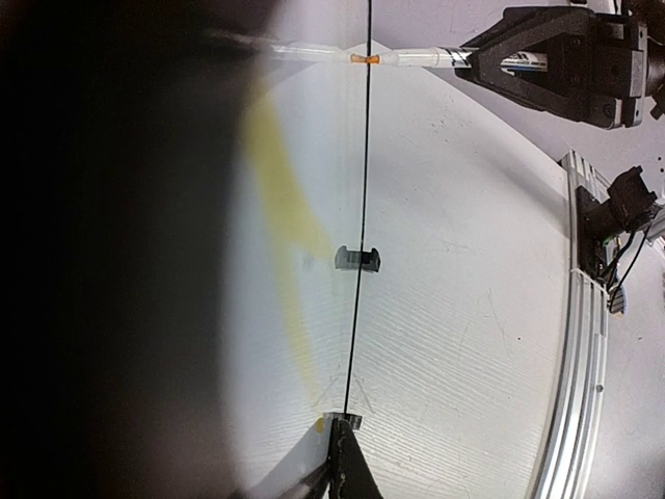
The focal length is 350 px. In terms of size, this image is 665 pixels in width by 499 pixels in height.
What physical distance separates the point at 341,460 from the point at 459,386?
0.31m

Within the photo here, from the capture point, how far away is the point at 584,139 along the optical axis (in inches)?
23.16

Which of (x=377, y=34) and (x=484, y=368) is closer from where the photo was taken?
(x=484, y=368)

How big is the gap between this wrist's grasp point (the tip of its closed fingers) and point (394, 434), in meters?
0.24

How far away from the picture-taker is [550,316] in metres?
0.40

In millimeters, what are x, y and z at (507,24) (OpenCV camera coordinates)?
(97, -115, 145)

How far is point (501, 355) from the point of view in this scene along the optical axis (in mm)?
354

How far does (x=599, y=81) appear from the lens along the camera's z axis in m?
0.14

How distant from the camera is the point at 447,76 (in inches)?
22.67

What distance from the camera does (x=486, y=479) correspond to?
28.6cm

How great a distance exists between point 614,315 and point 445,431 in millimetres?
386

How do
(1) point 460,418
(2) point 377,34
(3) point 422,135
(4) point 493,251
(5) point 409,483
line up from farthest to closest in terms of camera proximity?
1. (2) point 377,34
2. (3) point 422,135
3. (4) point 493,251
4. (1) point 460,418
5. (5) point 409,483

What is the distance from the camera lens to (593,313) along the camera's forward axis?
0.41 m

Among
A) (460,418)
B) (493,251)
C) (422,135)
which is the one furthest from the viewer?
(422,135)

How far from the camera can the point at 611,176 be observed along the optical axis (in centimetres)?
61.6

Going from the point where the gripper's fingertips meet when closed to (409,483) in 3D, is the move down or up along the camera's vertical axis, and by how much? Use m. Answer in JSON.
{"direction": "down", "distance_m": 0.172}

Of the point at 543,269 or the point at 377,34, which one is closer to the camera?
the point at 543,269

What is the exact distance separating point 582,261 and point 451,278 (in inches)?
10.65

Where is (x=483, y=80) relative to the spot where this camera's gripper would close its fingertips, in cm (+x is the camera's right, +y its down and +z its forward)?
(7.5, -12.8, 4.9)

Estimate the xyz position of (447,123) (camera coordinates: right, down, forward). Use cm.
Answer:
(19.3, -18.7, 50.8)

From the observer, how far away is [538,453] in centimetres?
30.9

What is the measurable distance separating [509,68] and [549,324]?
0.37 metres

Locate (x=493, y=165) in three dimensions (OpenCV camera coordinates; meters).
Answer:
(0.261, -0.119, 0.495)

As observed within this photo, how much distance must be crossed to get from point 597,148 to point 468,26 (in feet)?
1.25

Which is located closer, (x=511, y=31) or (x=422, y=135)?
(x=511, y=31)

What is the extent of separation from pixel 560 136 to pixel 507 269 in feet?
1.39
